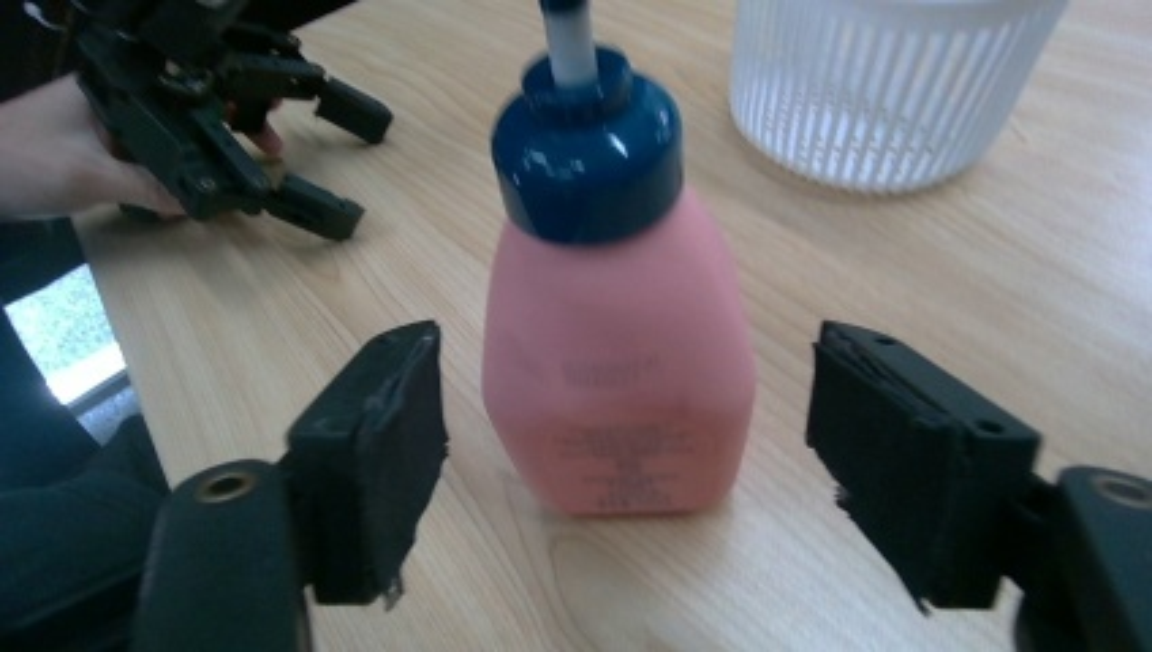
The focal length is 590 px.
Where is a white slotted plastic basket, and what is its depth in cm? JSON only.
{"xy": [878, 82], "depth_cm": 21.9}
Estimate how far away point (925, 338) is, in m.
0.22
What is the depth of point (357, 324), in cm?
26.6
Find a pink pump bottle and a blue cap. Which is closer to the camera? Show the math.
Pink pump bottle: pixel (618, 384), depth ~ 13.4 cm
Blue cap: pixel (585, 142), depth ~ 10.6 cm
Comparison: 10.6 < 13.4
Answer: blue cap
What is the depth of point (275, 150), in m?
0.34
